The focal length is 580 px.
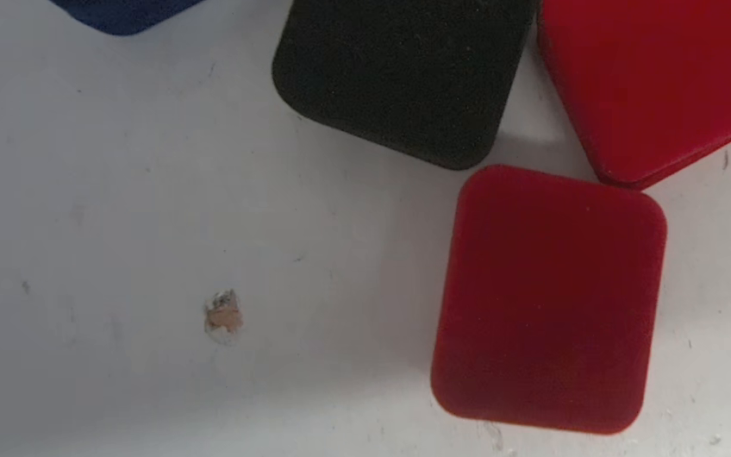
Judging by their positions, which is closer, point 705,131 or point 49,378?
point 705,131

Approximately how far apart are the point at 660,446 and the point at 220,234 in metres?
0.137

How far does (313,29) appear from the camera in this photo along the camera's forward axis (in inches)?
5.99

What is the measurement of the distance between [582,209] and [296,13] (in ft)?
0.276

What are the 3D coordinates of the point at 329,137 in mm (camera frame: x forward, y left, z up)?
(172, 8, 24)

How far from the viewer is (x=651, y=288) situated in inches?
5.38

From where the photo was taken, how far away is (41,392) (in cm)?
18.5

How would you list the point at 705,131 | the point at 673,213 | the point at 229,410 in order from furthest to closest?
the point at 229,410 → the point at 673,213 → the point at 705,131

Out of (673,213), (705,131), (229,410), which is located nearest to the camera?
(705,131)

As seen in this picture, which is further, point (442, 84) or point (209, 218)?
point (209, 218)

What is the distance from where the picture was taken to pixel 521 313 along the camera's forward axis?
14.2cm

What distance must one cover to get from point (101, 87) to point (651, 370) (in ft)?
0.551

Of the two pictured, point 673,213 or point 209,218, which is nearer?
point 673,213

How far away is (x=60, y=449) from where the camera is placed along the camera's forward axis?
18.5 centimetres

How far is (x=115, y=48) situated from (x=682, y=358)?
0.580 feet

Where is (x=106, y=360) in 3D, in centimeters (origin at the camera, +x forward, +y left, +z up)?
(18.2, 6.1, -3.1)

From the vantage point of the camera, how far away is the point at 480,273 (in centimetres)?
14.4

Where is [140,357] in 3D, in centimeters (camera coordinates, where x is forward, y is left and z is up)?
(18.1, 5.4, -3.1)

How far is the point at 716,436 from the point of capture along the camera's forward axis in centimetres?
15.5

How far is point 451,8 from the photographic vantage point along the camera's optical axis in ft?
0.489

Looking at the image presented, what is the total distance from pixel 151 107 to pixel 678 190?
149 mm

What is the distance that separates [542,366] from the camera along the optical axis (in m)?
0.140

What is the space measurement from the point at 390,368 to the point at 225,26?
0.099 m
